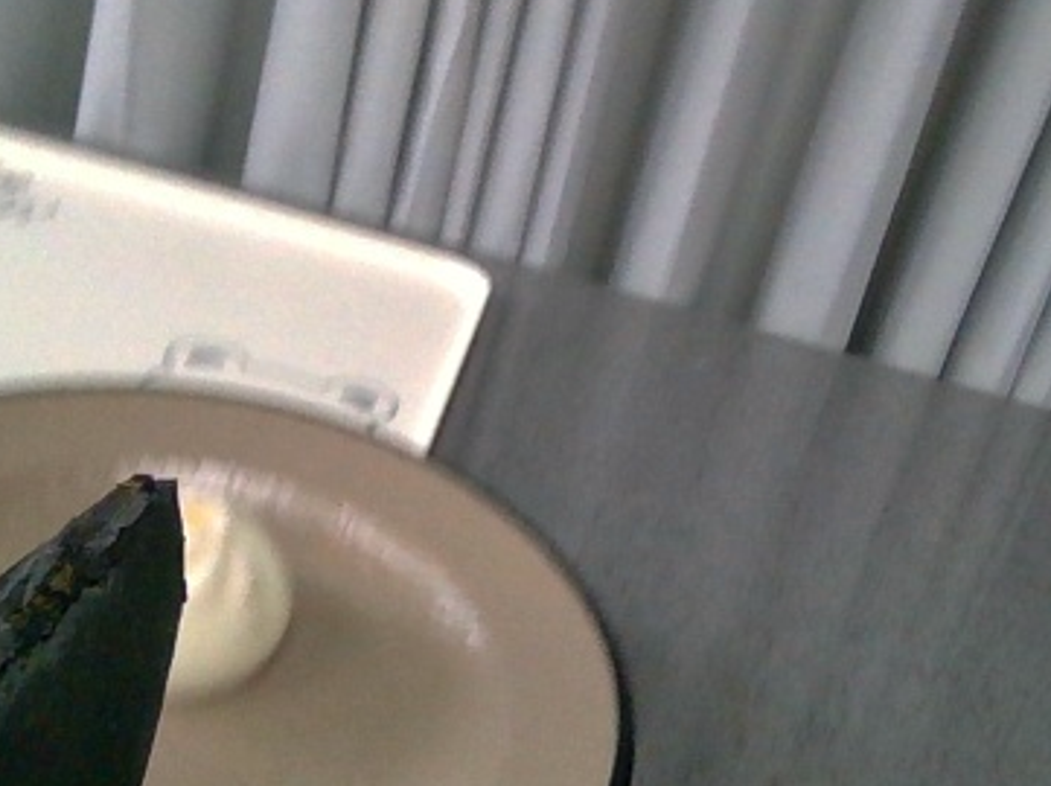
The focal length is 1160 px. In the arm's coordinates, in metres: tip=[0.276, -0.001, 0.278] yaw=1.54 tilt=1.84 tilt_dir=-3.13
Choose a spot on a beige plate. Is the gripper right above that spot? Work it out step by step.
Beige plate: at (417, 775)
Spot straight below the gripper: below the picture
Error right in the picture ≈ -0.010 m
Error up in the picture ≈ 0.156 m
Picture right, in the arm's axes = (cos(yaw), sin(yaw)) = (cos(1.54), sin(1.54)) = (0.031, 1.000)
Picture up, in the arm's axes = (-sin(yaw), cos(yaw)) = (-1.000, 0.031)
Move = error right × picture right + error up × picture up = -0.010 × (0.031, 1.000) + 0.156 × (-1.000, 0.031) = (-0.156, -0.005) m
Target = tip + move = (0.276, -0.001) + (-0.156, -0.005) = (0.120, -0.006) m
Length of the move = √((-0.156)² + (-0.005)²) = 0.156 m
Lined up (within 0.02 m)? 0.156 ≥ 0.02, so no
